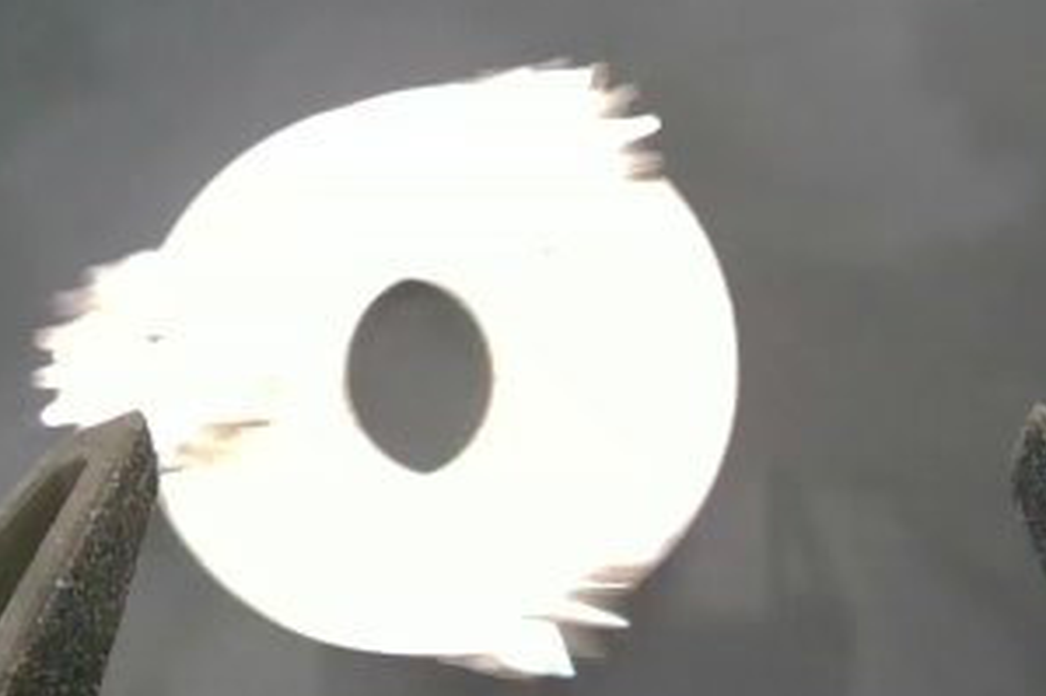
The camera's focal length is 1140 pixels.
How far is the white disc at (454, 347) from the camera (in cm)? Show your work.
Actual size ~ 15.2 cm
Opposite edges: (226, 586), (642, 152)
Size in pixels = sqrt((642 - 226)**2 + (586 - 152)**2) = 601 px
Distance = focal length * actual size / size in pixels = 1140 * 15.2 / 601 = 28.8 cm
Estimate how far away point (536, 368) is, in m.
0.281
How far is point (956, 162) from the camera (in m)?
0.273
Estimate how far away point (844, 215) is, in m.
0.277
